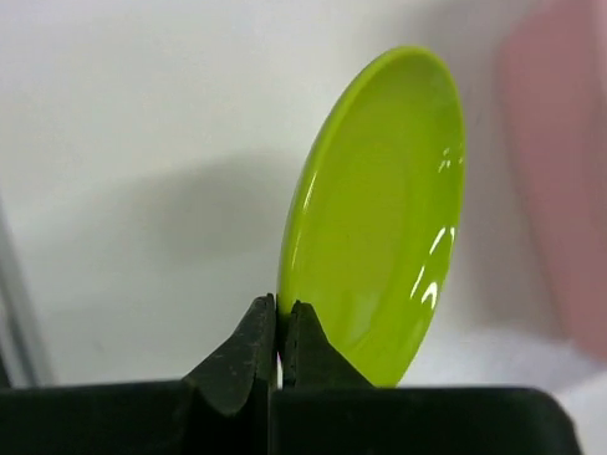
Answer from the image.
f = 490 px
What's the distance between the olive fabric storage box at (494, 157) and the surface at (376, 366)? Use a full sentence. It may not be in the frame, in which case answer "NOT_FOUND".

NOT_FOUND

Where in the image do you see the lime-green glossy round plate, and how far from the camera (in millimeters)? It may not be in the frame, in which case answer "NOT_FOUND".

(379, 215), 205 mm

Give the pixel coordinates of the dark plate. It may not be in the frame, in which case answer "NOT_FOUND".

NOT_FOUND

